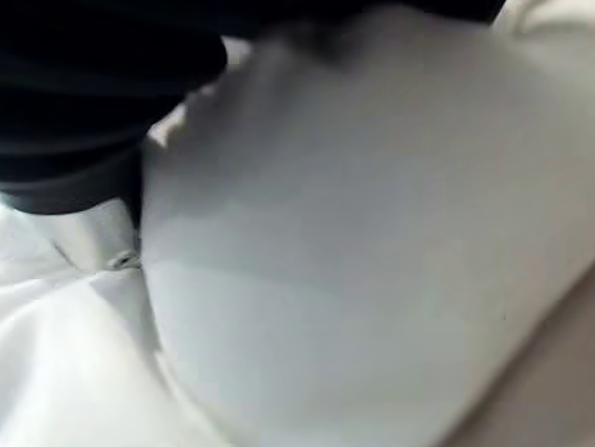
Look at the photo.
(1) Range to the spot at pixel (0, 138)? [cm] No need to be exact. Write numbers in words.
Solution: Eleven centimetres.
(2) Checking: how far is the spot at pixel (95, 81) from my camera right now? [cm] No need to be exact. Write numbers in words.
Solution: Ten centimetres.
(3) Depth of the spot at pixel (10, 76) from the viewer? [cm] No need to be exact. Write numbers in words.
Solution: Ten centimetres.
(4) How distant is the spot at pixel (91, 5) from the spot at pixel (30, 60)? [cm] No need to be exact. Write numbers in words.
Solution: Two centimetres.
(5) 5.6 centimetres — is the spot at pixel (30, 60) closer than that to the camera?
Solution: No.
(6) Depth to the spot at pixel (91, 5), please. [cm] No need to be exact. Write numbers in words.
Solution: Nine centimetres.
